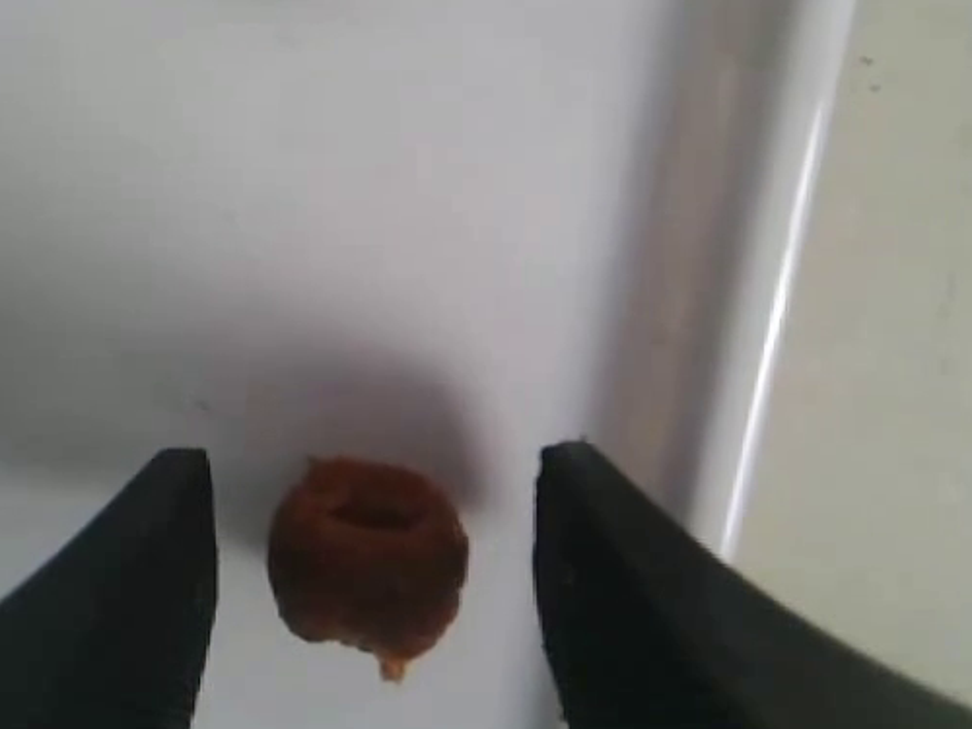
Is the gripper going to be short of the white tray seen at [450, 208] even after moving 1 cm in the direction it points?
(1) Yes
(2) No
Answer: (1) Yes
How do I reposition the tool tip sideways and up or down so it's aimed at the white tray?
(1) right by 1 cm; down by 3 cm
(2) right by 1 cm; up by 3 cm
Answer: (2) right by 1 cm; up by 3 cm
